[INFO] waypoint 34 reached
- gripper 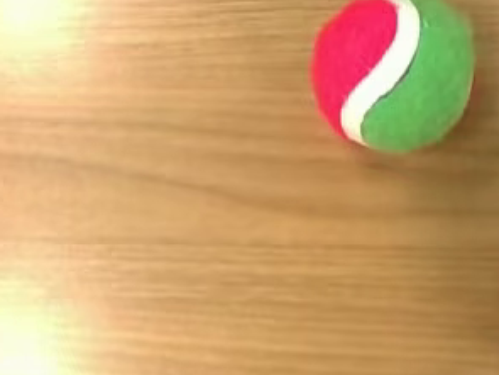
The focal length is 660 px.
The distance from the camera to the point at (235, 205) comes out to 298 millimetres.
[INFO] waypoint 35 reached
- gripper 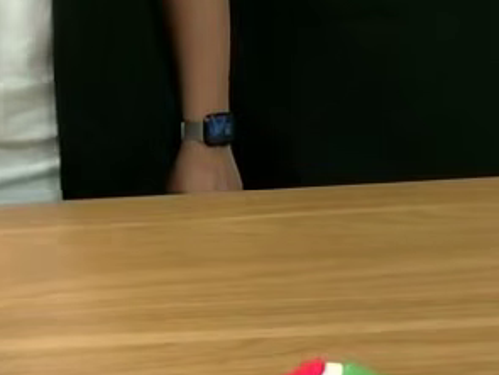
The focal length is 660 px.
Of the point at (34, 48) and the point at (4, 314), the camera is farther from the point at (34, 48).
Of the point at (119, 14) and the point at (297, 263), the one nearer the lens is the point at (297, 263).
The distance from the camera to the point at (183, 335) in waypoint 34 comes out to 295 millimetres.
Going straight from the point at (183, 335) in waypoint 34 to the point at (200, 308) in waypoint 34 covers 14 millimetres.
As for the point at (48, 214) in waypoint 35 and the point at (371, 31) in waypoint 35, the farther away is the point at (371, 31) in waypoint 35.
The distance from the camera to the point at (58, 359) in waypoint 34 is 299 millimetres.
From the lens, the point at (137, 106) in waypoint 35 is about 678 millimetres away.
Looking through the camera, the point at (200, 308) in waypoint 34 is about 295 millimetres away.
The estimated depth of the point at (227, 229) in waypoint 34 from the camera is 297 millimetres.
